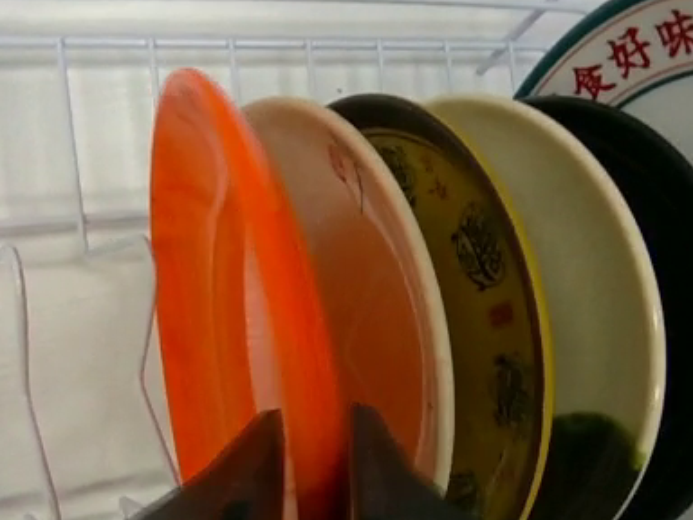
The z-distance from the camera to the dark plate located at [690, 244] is seven inches.
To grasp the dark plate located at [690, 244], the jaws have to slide right.
